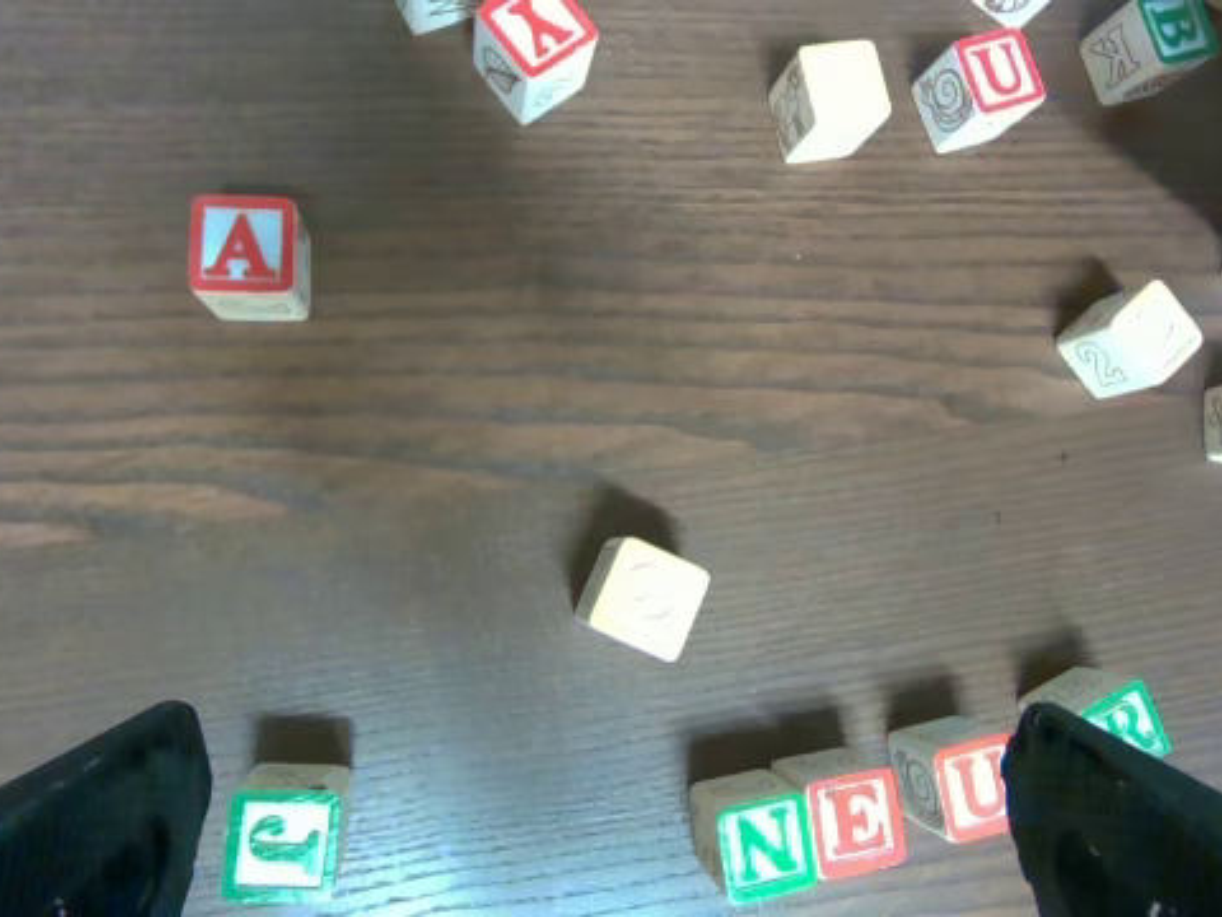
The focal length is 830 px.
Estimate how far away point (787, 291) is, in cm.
30.9
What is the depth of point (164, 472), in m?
0.26
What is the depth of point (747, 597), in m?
0.29
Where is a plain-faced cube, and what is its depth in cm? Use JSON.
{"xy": [828, 98], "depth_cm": 28.7}
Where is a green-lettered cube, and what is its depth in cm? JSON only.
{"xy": [291, 803], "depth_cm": 22.9}
